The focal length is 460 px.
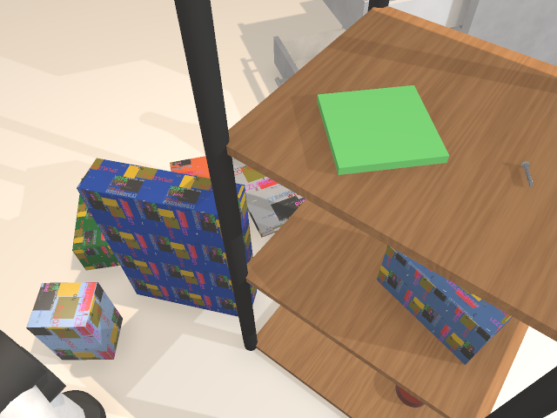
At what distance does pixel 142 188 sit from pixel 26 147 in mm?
603

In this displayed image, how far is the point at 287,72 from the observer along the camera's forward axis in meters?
1.07

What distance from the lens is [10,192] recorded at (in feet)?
3.09

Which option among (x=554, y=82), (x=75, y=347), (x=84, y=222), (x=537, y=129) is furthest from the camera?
(x=84, y=222)

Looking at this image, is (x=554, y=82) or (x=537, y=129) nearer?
(x=537, y=129)

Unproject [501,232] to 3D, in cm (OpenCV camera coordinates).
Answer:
(15.7, 1.6, 32.0)

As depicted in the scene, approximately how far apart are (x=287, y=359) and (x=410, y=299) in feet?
0.92

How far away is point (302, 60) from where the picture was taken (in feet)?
3.82

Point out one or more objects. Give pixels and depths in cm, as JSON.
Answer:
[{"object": "box", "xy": [165, 232], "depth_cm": 60.5}, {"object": "tile", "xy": [379, 130], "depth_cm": 37.3}]

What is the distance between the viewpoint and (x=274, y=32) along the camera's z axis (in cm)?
128.0

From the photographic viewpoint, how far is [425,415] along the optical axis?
660mm

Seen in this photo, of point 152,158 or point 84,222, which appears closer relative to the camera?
point 84,222

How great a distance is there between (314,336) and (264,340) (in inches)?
3.19

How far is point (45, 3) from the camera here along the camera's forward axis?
1.39 meters

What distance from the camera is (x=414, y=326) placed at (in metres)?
0.51

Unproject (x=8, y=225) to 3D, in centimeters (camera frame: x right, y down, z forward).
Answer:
(-51.8, 3.1, 89.2)

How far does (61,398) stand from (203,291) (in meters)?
0.23

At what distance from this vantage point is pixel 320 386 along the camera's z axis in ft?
2.26
